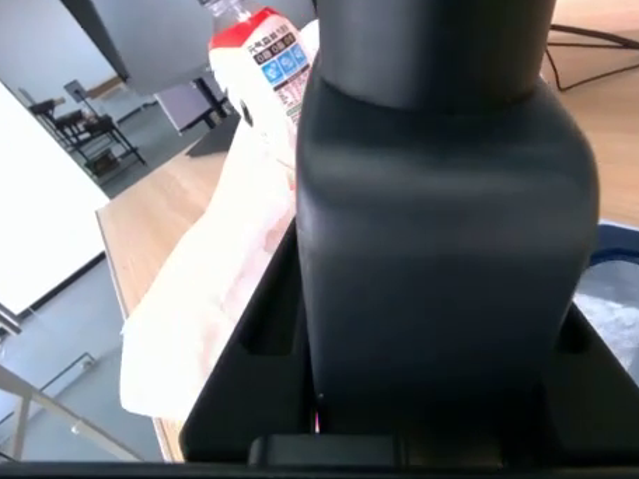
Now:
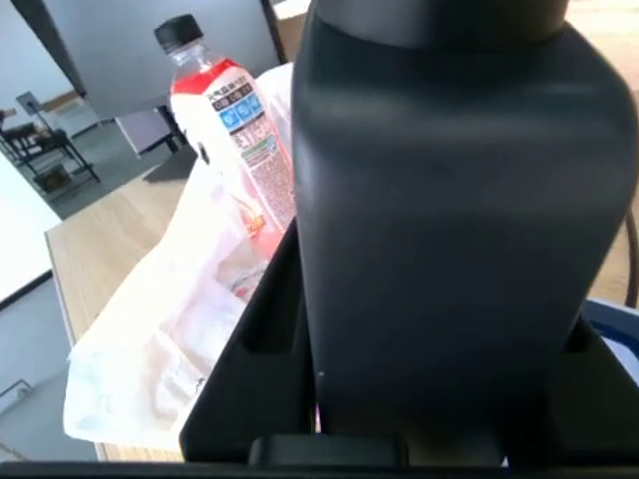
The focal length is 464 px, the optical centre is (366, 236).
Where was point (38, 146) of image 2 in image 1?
[87, 132]
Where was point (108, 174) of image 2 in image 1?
[152, 155]
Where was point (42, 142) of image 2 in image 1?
[91, 128]
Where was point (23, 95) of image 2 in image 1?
[70, 84]
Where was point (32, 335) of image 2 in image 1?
[93, 312]
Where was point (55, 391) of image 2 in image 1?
[115, 364]
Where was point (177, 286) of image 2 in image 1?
[225, 257]
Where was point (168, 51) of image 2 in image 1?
[204, 1]
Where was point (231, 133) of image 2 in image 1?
[275, 89]
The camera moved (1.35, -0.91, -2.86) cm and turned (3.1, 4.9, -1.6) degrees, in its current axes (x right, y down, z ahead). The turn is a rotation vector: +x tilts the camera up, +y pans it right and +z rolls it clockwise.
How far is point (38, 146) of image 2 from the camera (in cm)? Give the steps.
Same point in image 1: (87, 132)
Lens distortion: small
Corrected for the turn = (87, 132) rotated by (-3.1, -4.9, 1.6) degrees = (36, 144)
Disparity in x = 36 − 38 = -2 px, too small to triangulate
Estimated depth ≈ 406.7 cm
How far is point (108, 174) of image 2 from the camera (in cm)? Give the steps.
Same point in image 1: (152, 155)
Lens distortion: small
Corrected for the turn = (152, 155) rotated by (-3.1, -4.9, 1.6) degrees = (106, 171)
Disparity in y = 171 − 174 = -3 px, too small to triangulate
Estimated depth ≈ 406.9 cm
